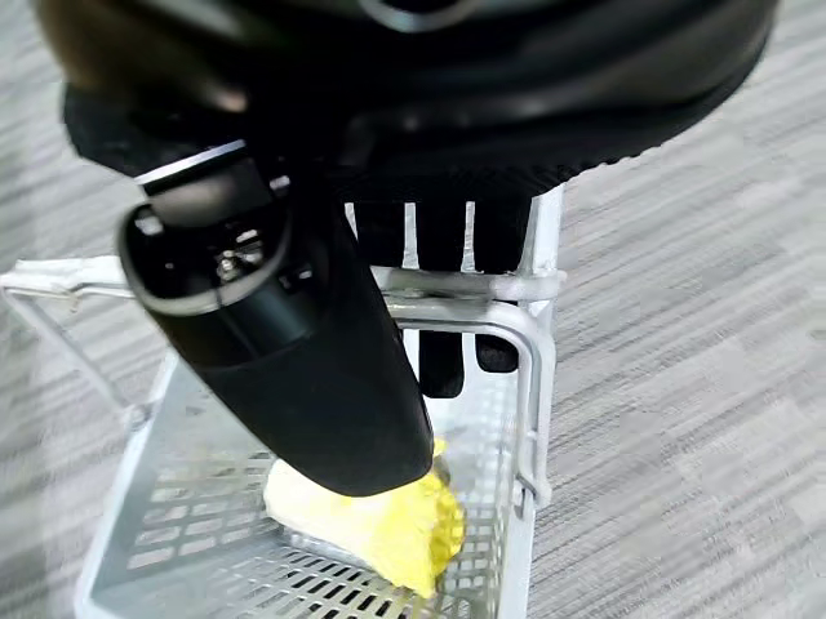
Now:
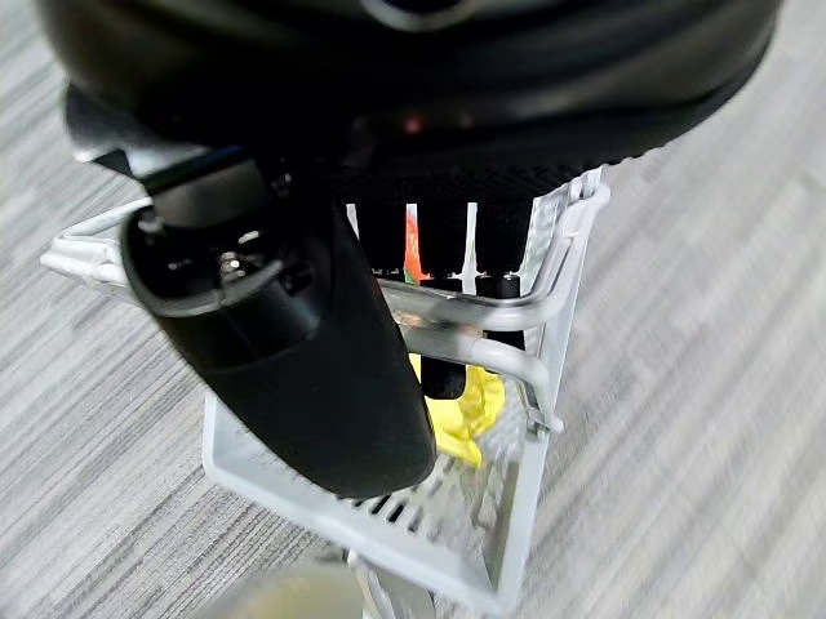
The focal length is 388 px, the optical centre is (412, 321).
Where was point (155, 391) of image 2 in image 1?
hidden
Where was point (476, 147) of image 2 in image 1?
on the gripper
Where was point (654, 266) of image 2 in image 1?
[779, 434]
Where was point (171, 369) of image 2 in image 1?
hidden
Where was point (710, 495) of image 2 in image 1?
out of view
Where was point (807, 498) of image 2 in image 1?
out of view
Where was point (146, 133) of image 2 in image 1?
on the gripper
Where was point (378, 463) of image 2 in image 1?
on the gripper
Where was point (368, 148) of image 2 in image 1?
on the gripper
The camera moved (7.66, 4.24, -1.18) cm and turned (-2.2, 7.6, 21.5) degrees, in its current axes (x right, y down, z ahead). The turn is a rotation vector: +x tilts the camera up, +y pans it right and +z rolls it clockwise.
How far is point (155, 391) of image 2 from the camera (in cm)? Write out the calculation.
Same point in image 1: hidden, so can't triangulate
Depth by eye ≈ 65.7 cm
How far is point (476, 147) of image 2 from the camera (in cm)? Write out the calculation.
Same point in image 1: it moves with the camera, so can't triangulate
Depth by eye ≈ 5.2 cm
